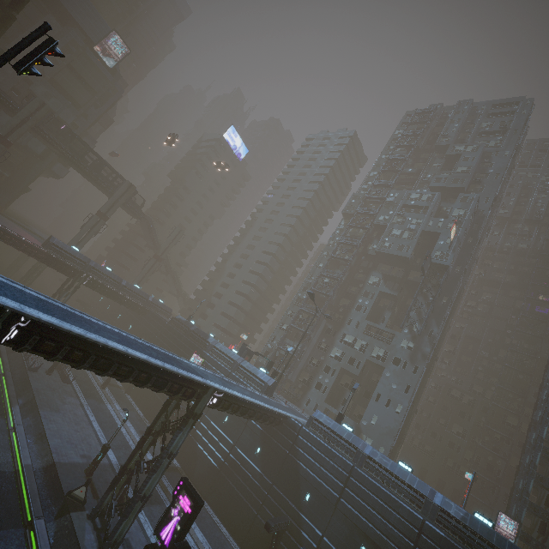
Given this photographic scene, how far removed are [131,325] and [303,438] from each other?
39.9 meters

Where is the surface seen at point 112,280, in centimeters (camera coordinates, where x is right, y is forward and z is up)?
(-2721, 4619, -94)

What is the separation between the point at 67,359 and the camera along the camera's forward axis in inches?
533

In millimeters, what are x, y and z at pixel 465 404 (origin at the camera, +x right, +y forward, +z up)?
(36982, 53188, -25181)

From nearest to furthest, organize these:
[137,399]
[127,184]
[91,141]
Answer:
[137,399], [127,184], [91,141]

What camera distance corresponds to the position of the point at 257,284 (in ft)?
212

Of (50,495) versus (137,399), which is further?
(137,399)

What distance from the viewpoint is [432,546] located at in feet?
66.4

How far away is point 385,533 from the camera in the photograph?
71.4 ft

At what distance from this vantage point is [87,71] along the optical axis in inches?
2197

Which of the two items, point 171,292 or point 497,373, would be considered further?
point 171,292

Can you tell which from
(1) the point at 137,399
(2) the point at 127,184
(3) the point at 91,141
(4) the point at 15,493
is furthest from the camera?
(3) the point at 91,141

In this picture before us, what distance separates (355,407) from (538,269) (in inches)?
2106

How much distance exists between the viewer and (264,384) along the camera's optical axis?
3372 cm

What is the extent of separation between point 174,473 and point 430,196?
190 ft

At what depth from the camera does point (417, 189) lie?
186 ft

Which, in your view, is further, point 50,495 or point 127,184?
point 127,184

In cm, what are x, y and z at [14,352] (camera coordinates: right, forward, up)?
(-3379, 3562, -1008)

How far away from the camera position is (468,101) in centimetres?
6162

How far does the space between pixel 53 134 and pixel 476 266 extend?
91.1 m

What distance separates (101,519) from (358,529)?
20.0 m

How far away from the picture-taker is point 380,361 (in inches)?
1666

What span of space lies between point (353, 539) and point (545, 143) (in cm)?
10520
